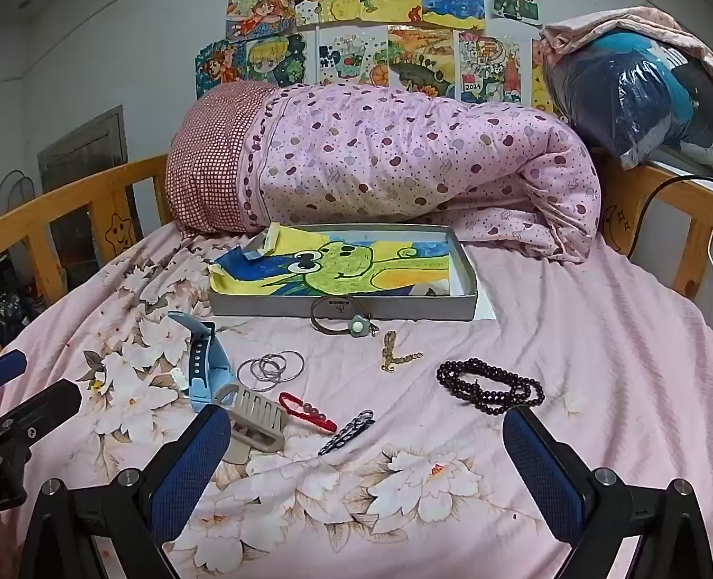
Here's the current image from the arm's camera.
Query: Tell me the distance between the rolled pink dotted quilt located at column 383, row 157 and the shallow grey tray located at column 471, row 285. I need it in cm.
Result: About 27.4 cm.
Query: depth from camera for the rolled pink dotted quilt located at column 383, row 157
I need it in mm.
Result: About 528 mm.
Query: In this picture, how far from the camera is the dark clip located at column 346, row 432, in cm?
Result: About 24.7 cm.
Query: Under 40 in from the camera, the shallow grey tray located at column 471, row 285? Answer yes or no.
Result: Yes.
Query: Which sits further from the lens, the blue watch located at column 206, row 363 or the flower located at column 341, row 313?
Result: The flower.
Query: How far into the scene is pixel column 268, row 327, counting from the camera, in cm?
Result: About 38.3 cm.
